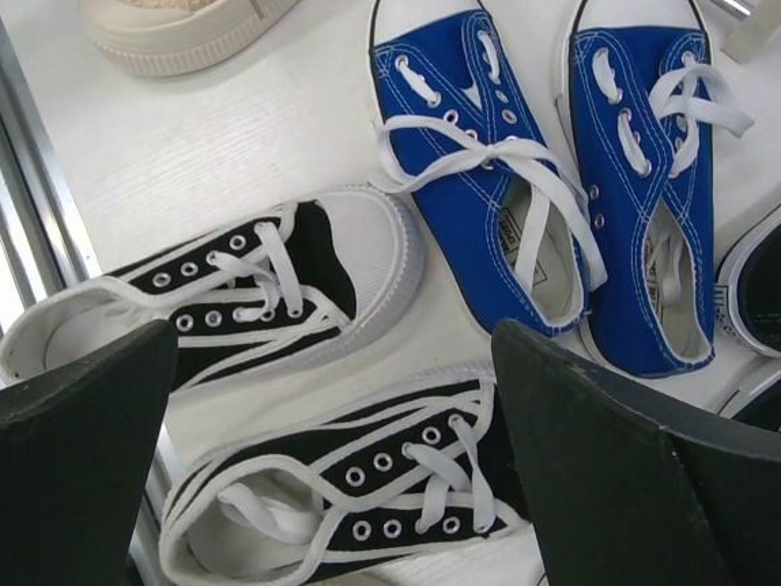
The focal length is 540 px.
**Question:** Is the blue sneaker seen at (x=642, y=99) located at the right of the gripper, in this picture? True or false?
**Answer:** true

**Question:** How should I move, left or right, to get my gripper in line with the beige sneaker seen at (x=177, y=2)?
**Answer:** left

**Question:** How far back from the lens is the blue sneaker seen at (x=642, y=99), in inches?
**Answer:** 10.6 in

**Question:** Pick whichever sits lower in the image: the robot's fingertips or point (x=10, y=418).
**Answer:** point (x=10, y=418)

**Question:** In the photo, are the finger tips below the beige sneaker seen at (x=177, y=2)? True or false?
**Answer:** true

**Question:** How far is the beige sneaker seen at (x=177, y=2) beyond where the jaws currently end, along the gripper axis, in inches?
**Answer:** 10.6 in

